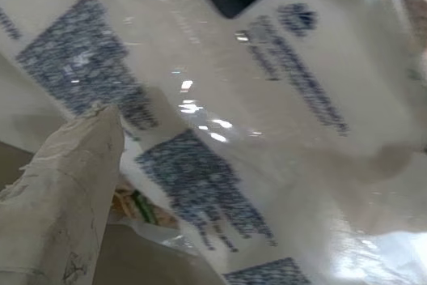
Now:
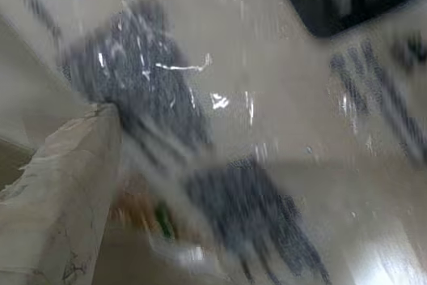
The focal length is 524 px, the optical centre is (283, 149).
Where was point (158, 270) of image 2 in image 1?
[145, 255]
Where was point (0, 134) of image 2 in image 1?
out of view
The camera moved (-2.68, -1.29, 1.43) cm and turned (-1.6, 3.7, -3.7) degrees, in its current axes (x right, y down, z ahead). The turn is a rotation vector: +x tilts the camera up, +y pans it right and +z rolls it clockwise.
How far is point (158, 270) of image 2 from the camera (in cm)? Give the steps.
Same point in image 1: (145, 255)
Lens distortion: small
Corrected for the turn = (145, 255) rotated by (1.6, -3.7, 3.7) degrees = (103, 231)
Parallax in x = 103 - 158 = -55 px
Pixels from centre = 103 - 283 = -180 px
Depth = (focal length · move right - pixels from centre · move ahead) / parallax = (524 · (-2.68) - (-180) · 1.43) / (-55) = (-1404.32 - (-257.4)) / (-55) = -1146.92 / (-55) = 20.9 cm
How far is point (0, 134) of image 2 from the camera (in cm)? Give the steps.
Same point in image 1: out of view, so can't triangulate
Estimated depth ≈ 17.6 cm
